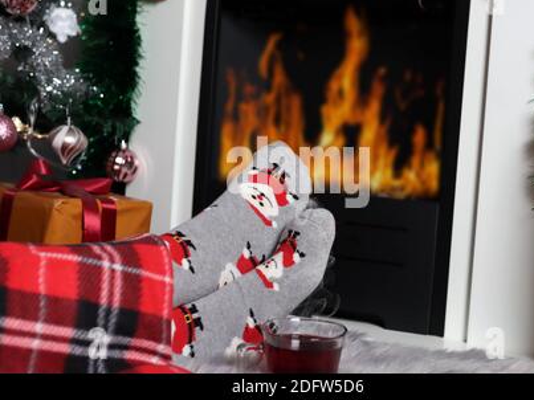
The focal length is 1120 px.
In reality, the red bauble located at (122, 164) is 0.06 metres wide.
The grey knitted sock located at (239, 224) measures 0.10 metres across.
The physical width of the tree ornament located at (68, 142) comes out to 0.06 metres.
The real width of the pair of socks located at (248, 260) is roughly 0.19 metres.
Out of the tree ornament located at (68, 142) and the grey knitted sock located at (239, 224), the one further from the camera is the tree ornament.
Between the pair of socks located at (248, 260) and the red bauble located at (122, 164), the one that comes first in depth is the pair of socks.
